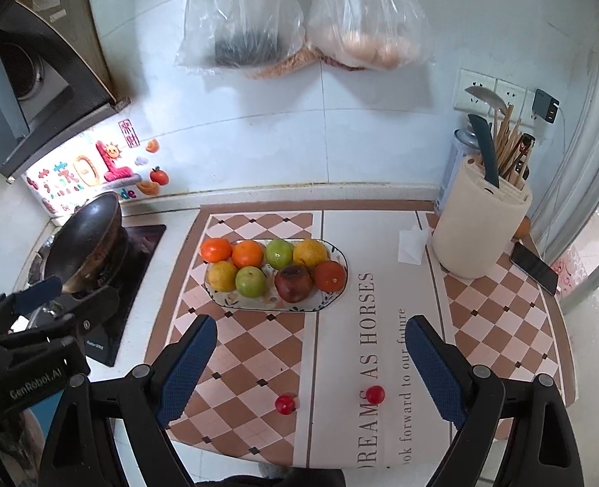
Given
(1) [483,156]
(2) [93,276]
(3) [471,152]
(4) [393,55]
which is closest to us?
(4) [393,55]

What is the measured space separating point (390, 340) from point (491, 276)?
273 mm

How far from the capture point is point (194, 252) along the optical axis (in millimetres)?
572

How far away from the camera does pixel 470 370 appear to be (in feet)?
0.215

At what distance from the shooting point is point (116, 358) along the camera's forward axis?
410mm

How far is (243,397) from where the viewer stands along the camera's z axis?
35.9 cm

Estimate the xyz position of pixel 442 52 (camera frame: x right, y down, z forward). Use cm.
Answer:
(25.3, -34.9, 31.3)

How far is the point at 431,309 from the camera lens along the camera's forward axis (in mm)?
415

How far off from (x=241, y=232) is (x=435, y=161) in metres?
0.482

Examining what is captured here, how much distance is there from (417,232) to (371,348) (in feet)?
0.834

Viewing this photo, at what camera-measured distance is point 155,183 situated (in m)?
0.626

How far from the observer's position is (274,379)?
1.236 ft

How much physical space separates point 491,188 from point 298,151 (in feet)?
1.285

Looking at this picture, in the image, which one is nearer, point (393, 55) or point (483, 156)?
point (393, 55)

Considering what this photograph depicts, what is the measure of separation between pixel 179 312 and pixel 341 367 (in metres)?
0.333

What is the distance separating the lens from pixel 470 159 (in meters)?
0.365

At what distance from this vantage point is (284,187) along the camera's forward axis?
61.1 cm

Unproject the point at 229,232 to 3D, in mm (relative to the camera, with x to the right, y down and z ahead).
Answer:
(-168, -27, 598)

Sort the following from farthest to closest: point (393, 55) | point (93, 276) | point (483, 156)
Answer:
point (93, 276) → point (483, 156) → point (393, 55)

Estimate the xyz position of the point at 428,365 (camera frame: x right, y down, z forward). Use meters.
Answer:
(0.051, 0.048, 0.084)

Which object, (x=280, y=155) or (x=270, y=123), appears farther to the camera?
(x=280, y=155)

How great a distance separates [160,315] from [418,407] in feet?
1.706
